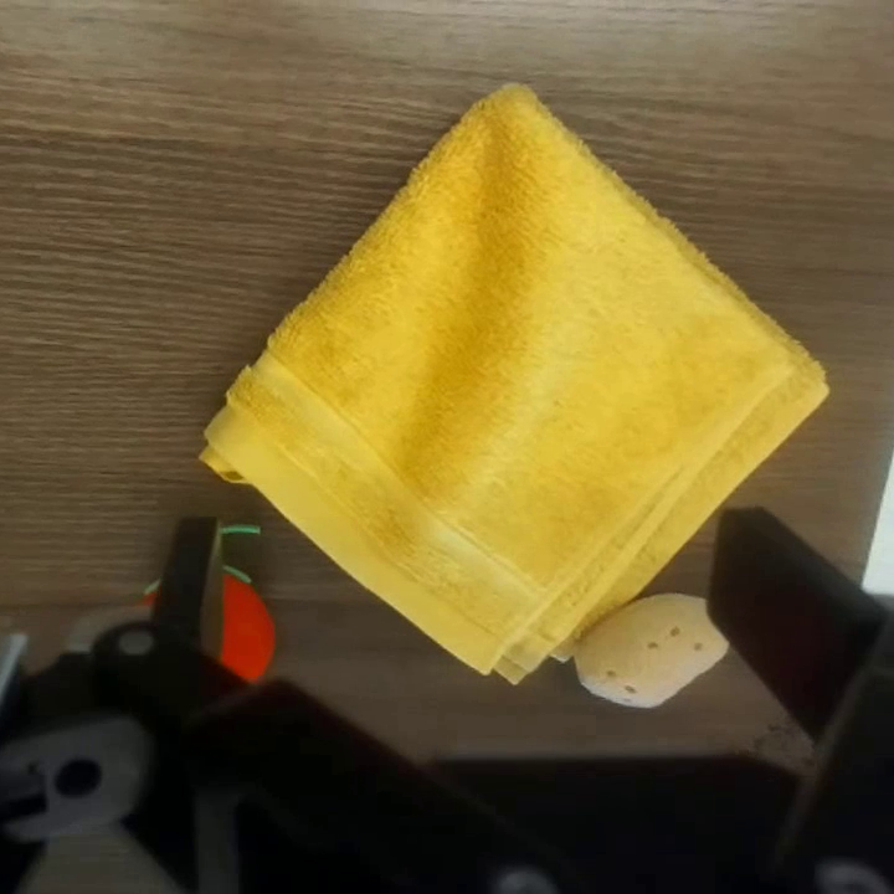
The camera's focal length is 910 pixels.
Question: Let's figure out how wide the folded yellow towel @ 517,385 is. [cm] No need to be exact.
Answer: Probably around 18 cm.

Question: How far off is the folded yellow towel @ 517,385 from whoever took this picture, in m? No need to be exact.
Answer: That's 0.34 m.

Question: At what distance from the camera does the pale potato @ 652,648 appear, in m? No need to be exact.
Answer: About 0.37 m from the camera.

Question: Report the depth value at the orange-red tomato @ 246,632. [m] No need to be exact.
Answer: About 0.37 m.

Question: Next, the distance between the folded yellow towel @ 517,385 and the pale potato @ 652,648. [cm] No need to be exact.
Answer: I get 13 cm.

